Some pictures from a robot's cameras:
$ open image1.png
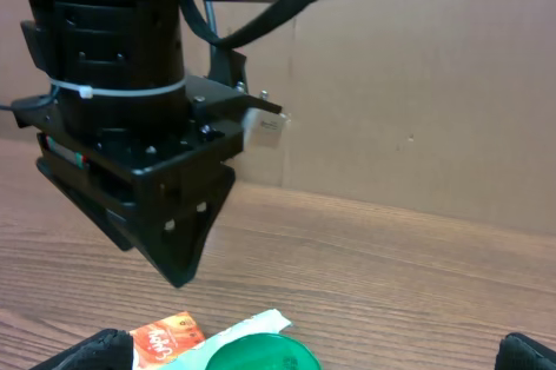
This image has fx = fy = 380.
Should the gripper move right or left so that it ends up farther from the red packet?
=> right
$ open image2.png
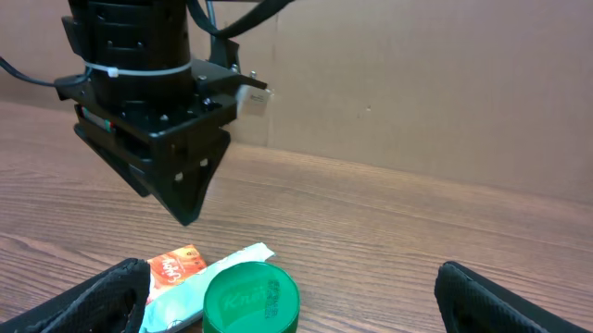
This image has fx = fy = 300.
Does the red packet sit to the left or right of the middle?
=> left
